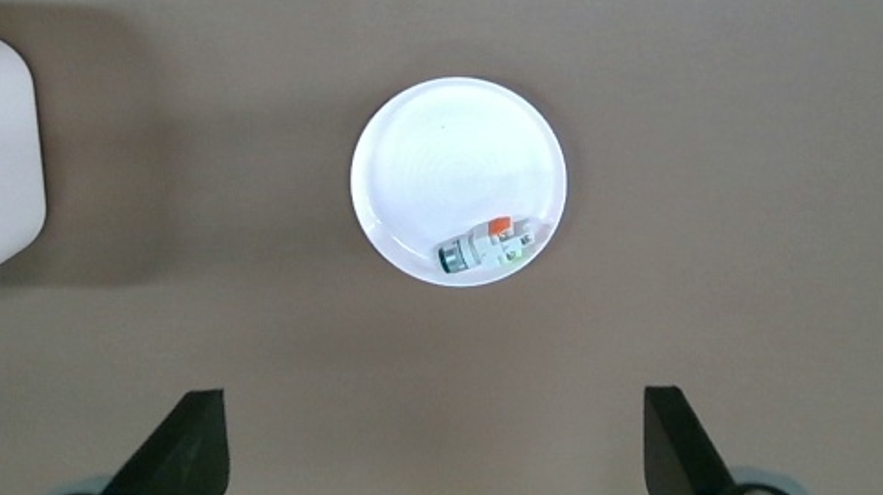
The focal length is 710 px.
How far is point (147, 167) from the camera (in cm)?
63.4
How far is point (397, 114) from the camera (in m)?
0.608
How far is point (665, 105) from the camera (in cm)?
60.8
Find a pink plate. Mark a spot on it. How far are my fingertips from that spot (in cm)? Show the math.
Where the fingertips would meet: at (434, 402), depth ≈ 16.4 cm
Pink plate: at (421, 158), depth ≈ 61.9 cm
Ahead = object depth - fingertip depth = 61.9 - 16.4 = 45.5 cm
Right of the fingertips ≈ -4.1 cm
Down from the fingertips ≈ -4.7 cm
Distance = √(ahead² + right² + down²) = √(45.5² + (-4.1)² + (-4.7)²) = 45.9 cm
